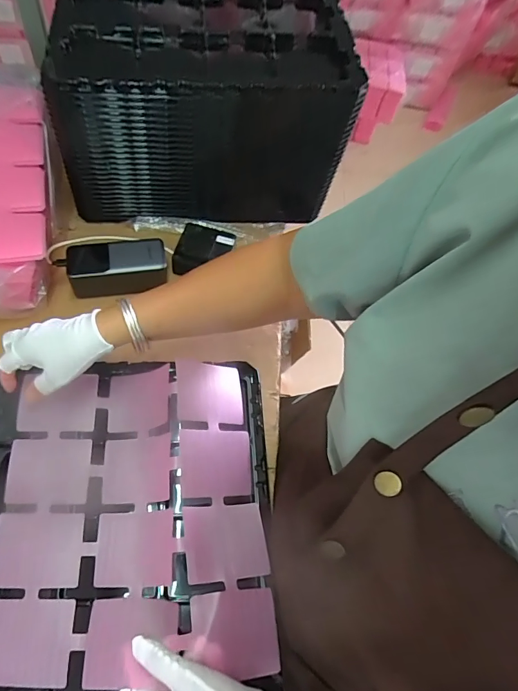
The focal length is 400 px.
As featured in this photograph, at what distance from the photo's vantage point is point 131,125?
1.658 ft

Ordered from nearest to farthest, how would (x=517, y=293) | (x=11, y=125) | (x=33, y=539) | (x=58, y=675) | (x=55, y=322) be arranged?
(x=517, y=293), (x=58, y=675), (x=33, y=539), (x=55, y=322), (x=11, y=125)

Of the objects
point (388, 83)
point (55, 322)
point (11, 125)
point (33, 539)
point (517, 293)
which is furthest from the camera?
point (388, 83)

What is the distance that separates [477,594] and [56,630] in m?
0.358

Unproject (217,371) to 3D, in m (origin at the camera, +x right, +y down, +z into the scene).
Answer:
(-0.055, 0.036, 0.494)

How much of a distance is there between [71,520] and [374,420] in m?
0.326

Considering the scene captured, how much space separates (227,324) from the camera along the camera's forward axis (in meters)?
0.460

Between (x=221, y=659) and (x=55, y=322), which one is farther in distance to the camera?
(x=55, y=322)

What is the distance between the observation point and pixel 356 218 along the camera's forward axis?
374mm

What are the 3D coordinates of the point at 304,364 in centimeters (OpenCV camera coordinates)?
(8.9, 5.0, 92.7)

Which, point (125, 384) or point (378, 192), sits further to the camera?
point (125, 384)

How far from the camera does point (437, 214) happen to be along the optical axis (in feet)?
0.888

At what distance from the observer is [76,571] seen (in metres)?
0.368

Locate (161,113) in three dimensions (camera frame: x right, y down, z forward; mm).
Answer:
(-121, -270, 498)

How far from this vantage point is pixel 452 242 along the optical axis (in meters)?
0.258

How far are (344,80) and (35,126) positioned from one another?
40.9 centimetres

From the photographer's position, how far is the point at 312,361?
2.934 ft

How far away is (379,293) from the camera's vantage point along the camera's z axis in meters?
0.317

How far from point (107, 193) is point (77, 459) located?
1.253 feet

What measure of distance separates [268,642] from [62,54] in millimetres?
694

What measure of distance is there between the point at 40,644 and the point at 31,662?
1.6cm

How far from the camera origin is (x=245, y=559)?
0.396 m

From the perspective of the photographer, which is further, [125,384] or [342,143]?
[342,143]
